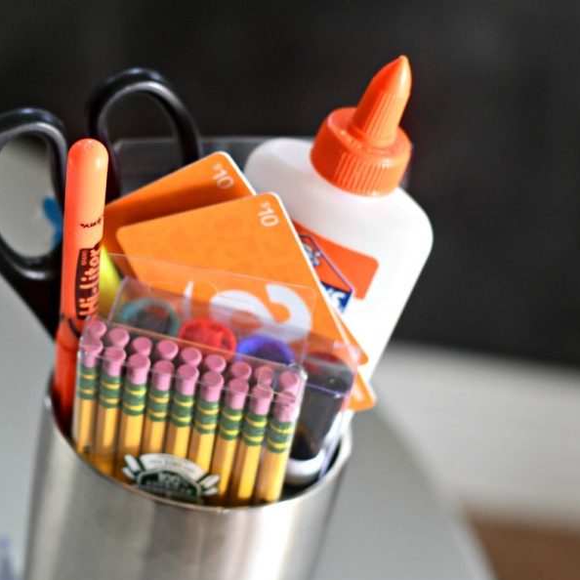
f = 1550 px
the orange card at pixel <247, 256> camera depth ... 47.0 centimeters
the orange highlighter at pixel <79, 263> observed depth ... 45.6 centimeters
sensor-to-school supply at pixel <356, 208> distance ... 48.4 centimeters
camera range to the scissors at pixel <53, 133> ... 47.1 centimeters
real distance the school supply at pixel <356, 208> to the orange glue cap at pixel <368, 137> ... 2.3 centimeters
